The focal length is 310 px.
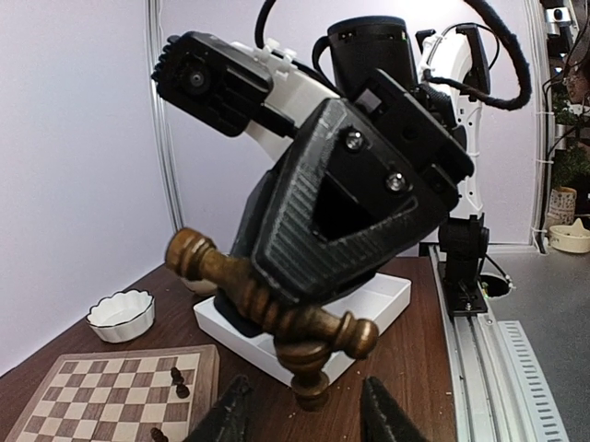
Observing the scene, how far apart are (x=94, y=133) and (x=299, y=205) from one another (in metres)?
0.775

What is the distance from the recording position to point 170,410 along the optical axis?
29.6cm

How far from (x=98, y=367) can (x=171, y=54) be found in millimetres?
447

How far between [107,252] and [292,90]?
71.6cm

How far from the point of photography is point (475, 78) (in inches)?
14.46

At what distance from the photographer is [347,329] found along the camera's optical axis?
0.073 m

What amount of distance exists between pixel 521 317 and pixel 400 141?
0.457 meters

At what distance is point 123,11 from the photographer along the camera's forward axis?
635mm

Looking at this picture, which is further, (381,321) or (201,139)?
(201,139)

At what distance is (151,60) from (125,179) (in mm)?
385

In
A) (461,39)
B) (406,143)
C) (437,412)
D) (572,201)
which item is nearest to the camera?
(406,143)

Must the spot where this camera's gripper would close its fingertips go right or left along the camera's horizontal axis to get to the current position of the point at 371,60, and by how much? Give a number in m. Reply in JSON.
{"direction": "right", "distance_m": 0.041}

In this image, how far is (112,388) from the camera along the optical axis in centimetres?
32.3

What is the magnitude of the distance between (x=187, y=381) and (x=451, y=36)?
560 mm

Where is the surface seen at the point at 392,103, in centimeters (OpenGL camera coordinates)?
(3.8, 5.4, -12.2)

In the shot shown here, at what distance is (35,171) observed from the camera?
0.468m

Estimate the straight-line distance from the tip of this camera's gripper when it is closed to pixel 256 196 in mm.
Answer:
74

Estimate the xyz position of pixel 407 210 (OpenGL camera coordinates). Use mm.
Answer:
(36, 7, -103)

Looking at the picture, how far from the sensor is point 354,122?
0.108 metres

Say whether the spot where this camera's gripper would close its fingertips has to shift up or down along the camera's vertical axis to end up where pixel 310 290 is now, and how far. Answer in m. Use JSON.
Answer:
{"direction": "up", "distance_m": 0.040}

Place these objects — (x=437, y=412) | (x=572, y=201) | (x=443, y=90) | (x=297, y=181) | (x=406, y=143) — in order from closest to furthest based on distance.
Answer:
(x=297, y=181) → (x=406, y=143) → (x=443, y=90) → (x=437, y=412) → (x=572, y=201)

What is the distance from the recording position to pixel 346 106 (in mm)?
111

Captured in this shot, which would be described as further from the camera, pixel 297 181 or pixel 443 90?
pixel 443 90

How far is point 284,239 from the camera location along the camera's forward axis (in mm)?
71

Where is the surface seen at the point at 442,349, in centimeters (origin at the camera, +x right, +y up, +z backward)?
(19.4, -16.7, -38.4)

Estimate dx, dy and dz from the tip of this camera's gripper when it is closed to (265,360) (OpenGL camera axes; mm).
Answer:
(-49, -113, -279)

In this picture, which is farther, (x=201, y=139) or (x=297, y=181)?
(x=201, y=139)
